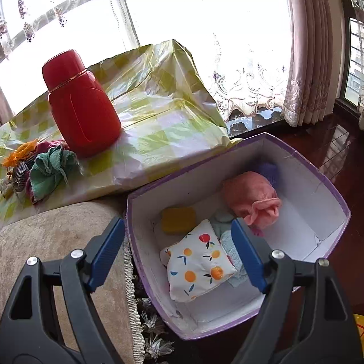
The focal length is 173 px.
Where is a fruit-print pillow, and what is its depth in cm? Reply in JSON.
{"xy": [198, 266], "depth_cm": 22.3}
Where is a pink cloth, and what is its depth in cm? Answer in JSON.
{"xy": [253, 196], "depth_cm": 28.3}
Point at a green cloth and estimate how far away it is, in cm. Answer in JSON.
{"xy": [50, 171], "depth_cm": 27.4}
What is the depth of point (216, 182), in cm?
35.2
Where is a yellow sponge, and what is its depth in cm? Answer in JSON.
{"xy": [178, 219], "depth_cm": 32.8}
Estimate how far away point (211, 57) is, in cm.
75.5
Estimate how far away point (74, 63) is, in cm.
23.4
